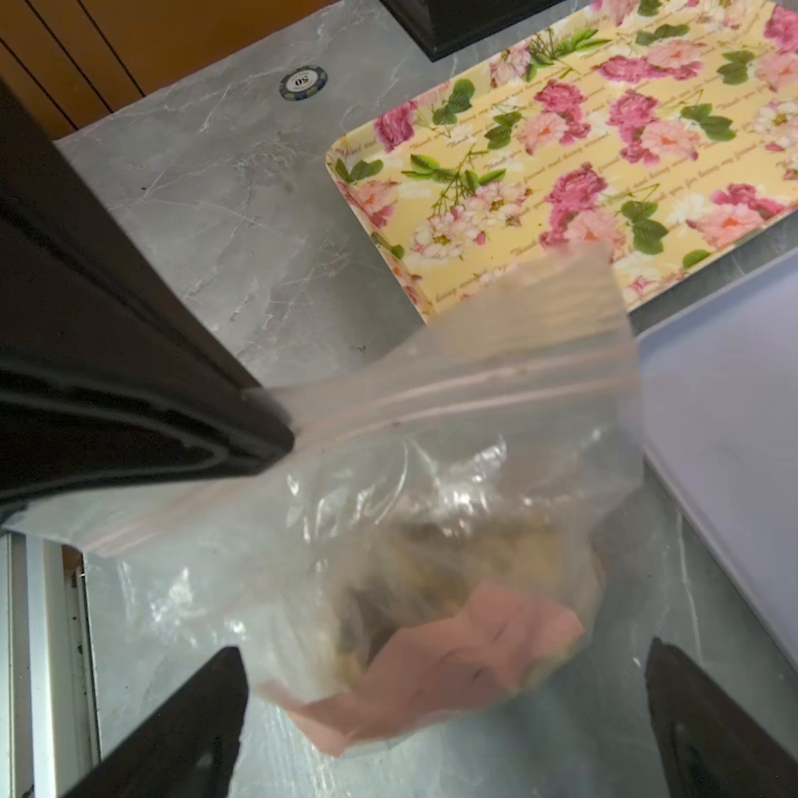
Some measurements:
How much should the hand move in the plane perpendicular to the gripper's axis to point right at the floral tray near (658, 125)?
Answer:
right: 4.9 in and up: 4.1 in
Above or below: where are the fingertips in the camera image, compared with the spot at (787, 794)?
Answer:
above
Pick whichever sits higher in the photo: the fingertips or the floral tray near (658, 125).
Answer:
the floral tray near (658, 125)
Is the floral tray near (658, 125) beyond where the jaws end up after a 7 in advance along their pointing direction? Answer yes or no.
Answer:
yes
